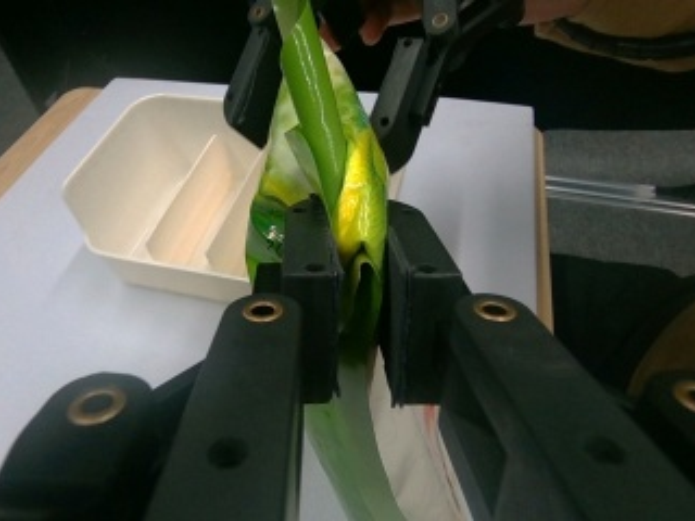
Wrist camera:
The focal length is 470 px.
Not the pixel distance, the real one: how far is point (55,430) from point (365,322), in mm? That's roughly 58 millimetres.
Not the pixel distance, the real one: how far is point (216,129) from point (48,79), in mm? That's roughly 1272 millimetres.
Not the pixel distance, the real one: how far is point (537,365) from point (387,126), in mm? That's roughly 100 millimetres.
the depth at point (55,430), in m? Its depth is about 0.054 metres.
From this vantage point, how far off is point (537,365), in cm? Around 6.6 centimetres.
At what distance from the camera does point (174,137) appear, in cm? 40.8 centimetres.
